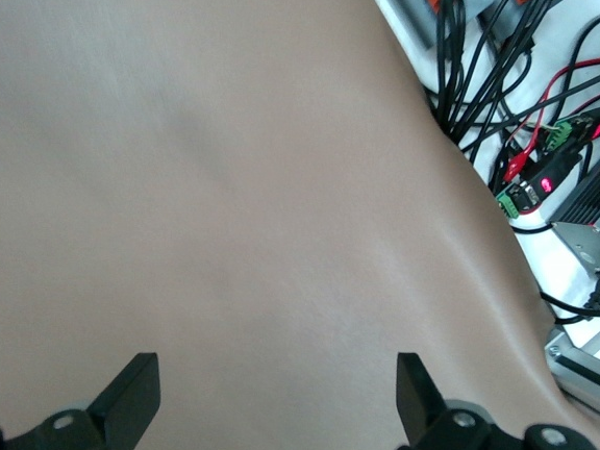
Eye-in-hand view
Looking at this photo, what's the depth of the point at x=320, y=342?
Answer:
Roughly 35.1 centimeters from the viewpoint.
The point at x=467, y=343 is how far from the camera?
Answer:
37.5 centimeters.
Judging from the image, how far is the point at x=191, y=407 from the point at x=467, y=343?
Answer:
That's roughly 25.5 centimeters.
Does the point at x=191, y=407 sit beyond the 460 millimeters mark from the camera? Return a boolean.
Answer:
false
